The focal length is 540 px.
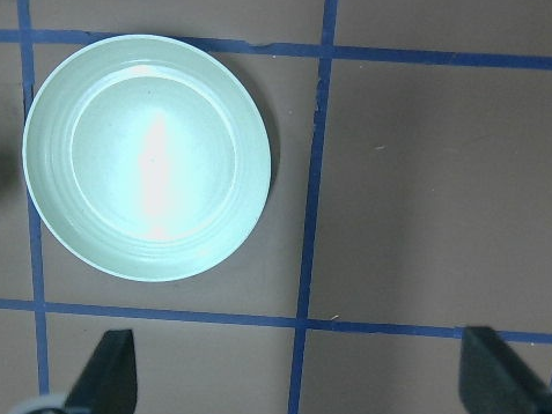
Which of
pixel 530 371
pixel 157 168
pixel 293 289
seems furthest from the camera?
pixel 293 289

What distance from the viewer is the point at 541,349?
50.0 cm

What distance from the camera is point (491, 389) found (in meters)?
0.127

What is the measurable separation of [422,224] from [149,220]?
0.766ft

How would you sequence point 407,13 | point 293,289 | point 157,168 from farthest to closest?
point 293,289 → point 157,168 → point 407,13

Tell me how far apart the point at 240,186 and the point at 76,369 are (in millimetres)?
242

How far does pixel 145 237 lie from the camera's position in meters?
0.465

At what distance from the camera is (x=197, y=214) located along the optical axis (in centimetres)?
45.9

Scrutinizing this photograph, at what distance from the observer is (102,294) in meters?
0.486

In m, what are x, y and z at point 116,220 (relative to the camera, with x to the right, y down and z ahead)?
(-0.137, 0.011, 0.460)

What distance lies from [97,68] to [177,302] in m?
0.213

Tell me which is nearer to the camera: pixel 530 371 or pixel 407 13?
pixel 530 371

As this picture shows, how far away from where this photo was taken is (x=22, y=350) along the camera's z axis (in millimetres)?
503

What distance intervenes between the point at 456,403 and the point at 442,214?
18.9 centimetres

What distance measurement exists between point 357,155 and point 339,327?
0.159 metres

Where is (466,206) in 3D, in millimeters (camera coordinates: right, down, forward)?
(161, -1, 462)

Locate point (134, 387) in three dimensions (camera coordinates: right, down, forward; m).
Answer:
(-0.038, 0.048, 0.143)

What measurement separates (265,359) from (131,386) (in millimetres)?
379

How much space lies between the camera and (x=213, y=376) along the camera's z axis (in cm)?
50.9

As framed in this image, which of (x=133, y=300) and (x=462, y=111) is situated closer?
(x=462, y=111)

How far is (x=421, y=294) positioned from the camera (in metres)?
0.485

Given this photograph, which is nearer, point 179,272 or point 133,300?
point 179,272

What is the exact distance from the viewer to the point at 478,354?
0.134 metres
